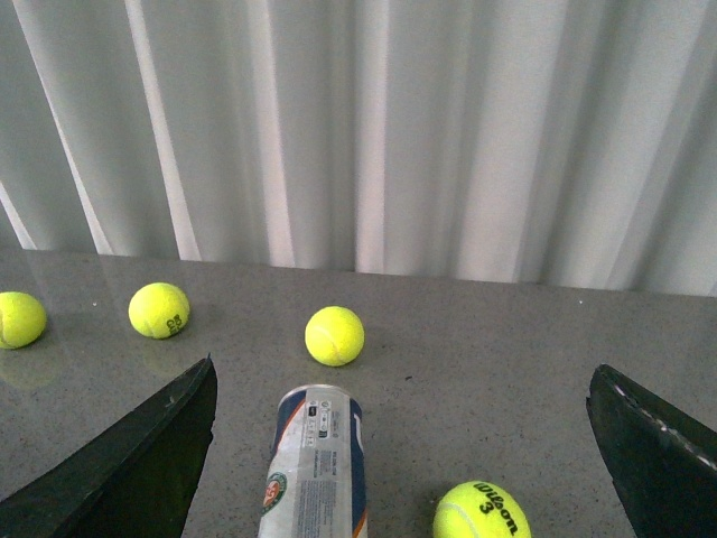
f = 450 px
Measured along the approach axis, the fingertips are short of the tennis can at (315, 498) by 10.9 cm.
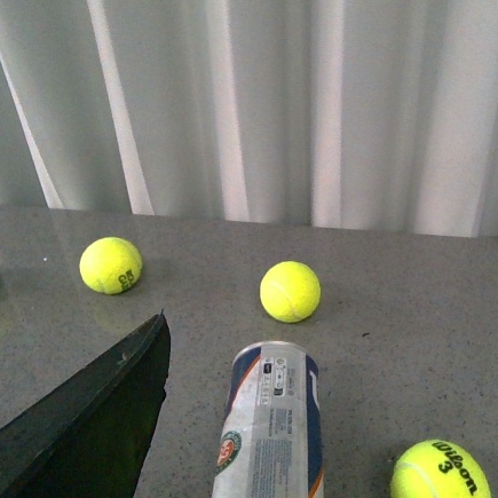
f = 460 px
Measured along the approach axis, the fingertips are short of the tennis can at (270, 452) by 11.3 cm.
